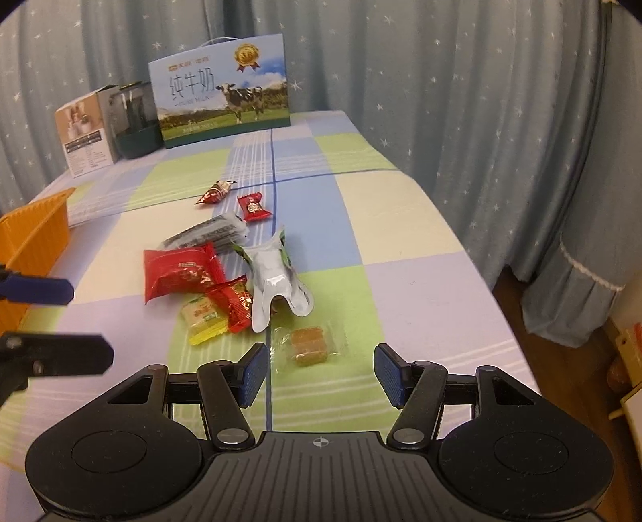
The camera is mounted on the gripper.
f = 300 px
the spot at column 136, row 155 observed depth:
52.0 cm
the spot at column 302, row 306 observed depth:
18.6 cm
the spot at column 522, row 392 observed depth:
6.7 cm
